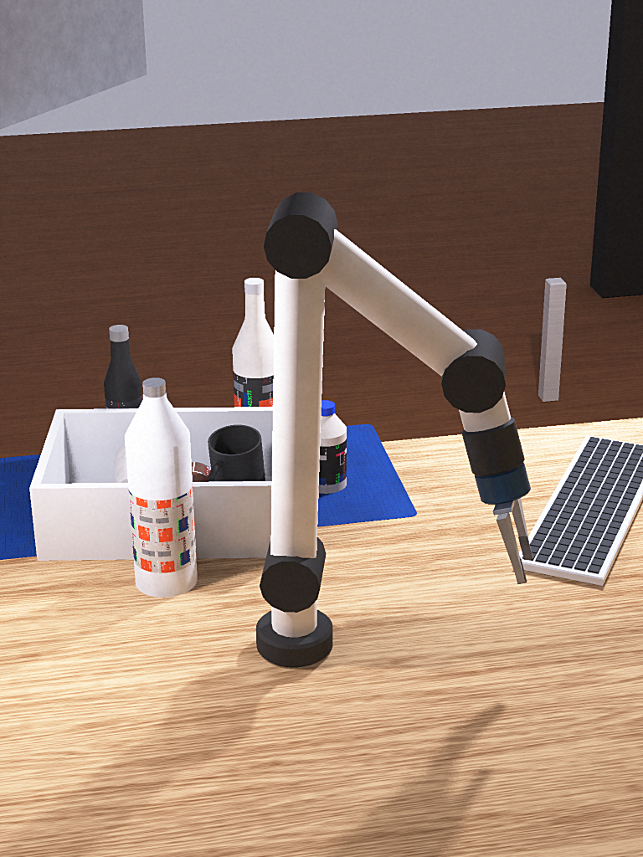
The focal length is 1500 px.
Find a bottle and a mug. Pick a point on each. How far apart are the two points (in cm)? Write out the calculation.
Bottle: at (161, 496), depth ≈ 203.5 cm
Mug: at (236, 454), depth ≈ 221.4 cm
Offset in the image plane ≈ 10.6 cm
Depth offset = 221.4 - 203.5 = 17.9 cm
Distance = sqrt(offset in the image plane^2 + depth offset^2) = sqrt(10.6^2 + 17.9^2) = 20.8 cm
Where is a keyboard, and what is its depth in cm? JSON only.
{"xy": [588, 512], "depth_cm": 227.7}
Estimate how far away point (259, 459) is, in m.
2.243
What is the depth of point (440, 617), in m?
2.056
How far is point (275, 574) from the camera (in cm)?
189.9
